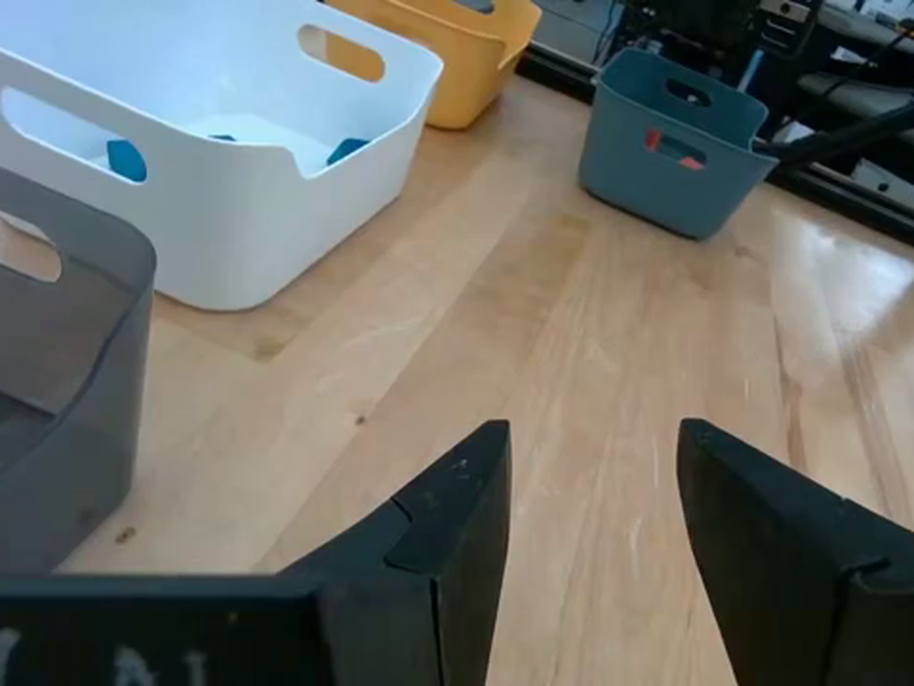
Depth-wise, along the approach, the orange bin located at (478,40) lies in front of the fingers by 38.2 cm.
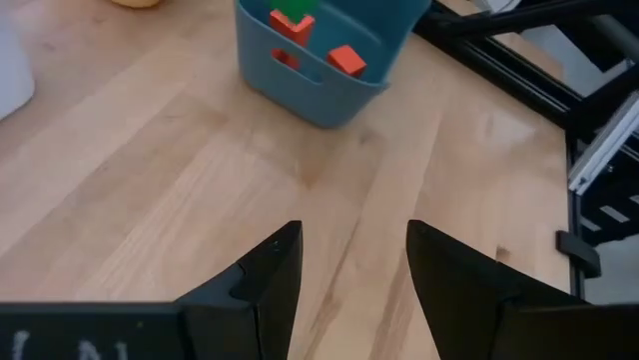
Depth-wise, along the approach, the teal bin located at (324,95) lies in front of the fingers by 17.7 cm.
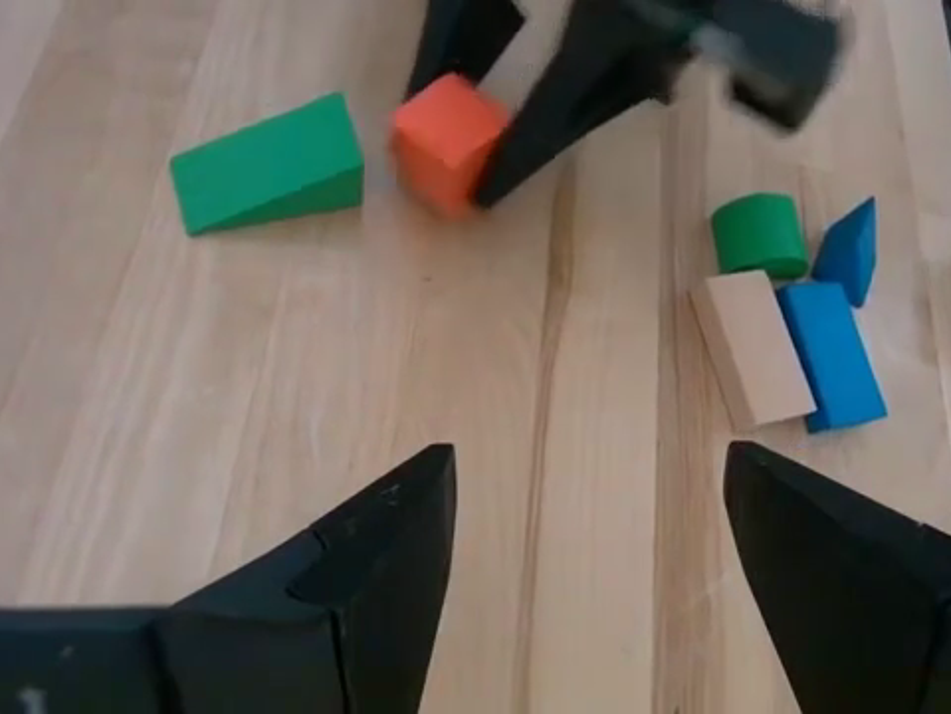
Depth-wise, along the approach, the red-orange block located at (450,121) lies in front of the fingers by 12.3 cm.
